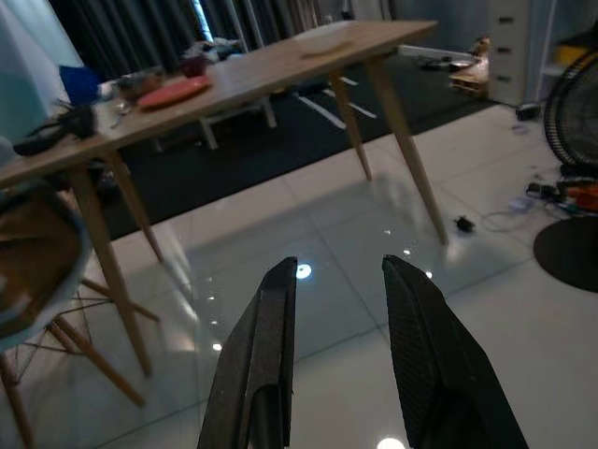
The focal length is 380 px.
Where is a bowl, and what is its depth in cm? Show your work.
Pixel: (322, 39)
Endpoints: (299, 46), (348, 32)
Size in the image = sqrt((348 - 299)^2 + (46 - 32)^2) = 51 px
True size ≈ 13.1 cm
Depth = focal length * true size / size in the image = 380 * 13.1 / 51 = 97.6 cm
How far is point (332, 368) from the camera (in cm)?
101.1
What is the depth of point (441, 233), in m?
1.287
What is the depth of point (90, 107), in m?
0.932
